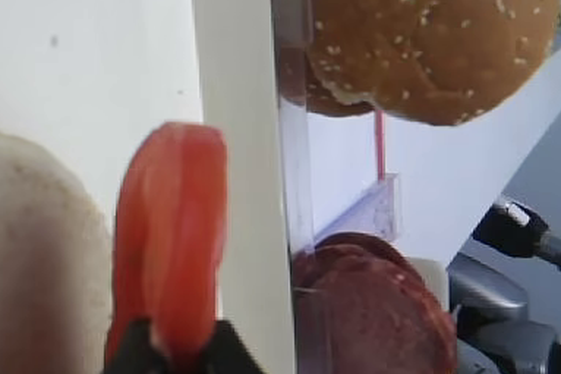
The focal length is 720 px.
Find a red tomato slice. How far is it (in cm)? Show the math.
Location: (173, 232)
Opposite edges: (163, 350), (177, 121)
Apparent span = √((177 - 163)² + (350 - 121)²) = 229 px
Actual span ≈ 3.6 cm
Depth = focal length × actual span / apparent span = 720 × 3.6 / 229 = 11.3 cm
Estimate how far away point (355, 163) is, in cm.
37.4
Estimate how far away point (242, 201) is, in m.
0.247
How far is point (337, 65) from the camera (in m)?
0.239
